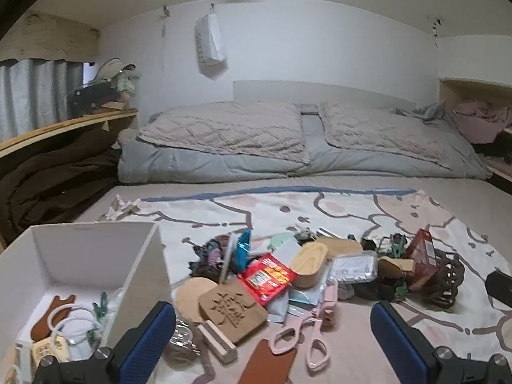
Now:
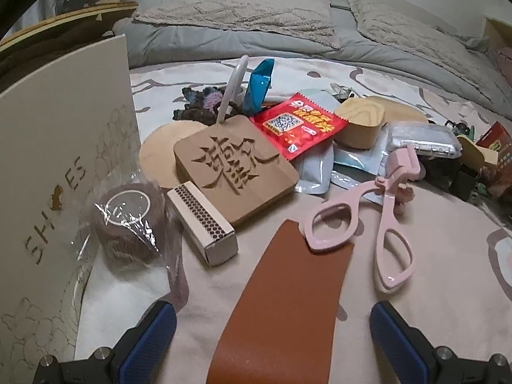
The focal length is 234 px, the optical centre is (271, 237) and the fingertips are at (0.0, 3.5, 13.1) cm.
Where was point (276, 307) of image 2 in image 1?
[257, 379]
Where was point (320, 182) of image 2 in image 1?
[281, 314]
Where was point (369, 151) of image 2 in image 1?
[313, 287]
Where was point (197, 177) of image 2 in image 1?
[213, 318]
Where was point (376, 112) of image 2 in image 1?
[319, 256]
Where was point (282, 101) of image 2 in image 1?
[258, 257]
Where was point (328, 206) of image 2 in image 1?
[283, 330]
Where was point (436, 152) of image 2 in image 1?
[357, 280]
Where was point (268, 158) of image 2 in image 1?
[250, 305]
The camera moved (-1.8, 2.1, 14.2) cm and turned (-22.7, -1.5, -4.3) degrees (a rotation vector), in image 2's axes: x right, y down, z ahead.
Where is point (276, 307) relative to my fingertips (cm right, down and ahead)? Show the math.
In image 1: (257, 379)
Lens distortion: too large to triangulate
Estimated depth ≈ 9.9 cm
Right of the camera = (x − centre x) × depth / focal length = (276 − 271) × 9.9 / 234 = 0.2 cm
Down from the camera = (y − centre y) × depth / focal length = (307 − 237) × 9.9 / 234 = 3.0 cm
Offset = (right, down, depth) − fingertips = (0.2, 3.0, 9.9) − (0.0, 3.5, 13.1) = (0.2, -0.5, -3.2) cm
Is that point where the fingertips would close? maybe
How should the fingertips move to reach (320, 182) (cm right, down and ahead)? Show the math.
In image 1: (281, 314)
Lens distortion: too large to triangulate
Estimated depth ≈ 16.2 cm
Right of the camera ≈ 3.6 cm
Down from the camera ≈ -4.0 cm
Offset = (right, down, depth) − fingertips = (3.6, -4.0, 16.2) − (0.0, 3.5, 13.1) = (3.6, -7.5, 3.1) cm
Is that point where the fingertips would close? no
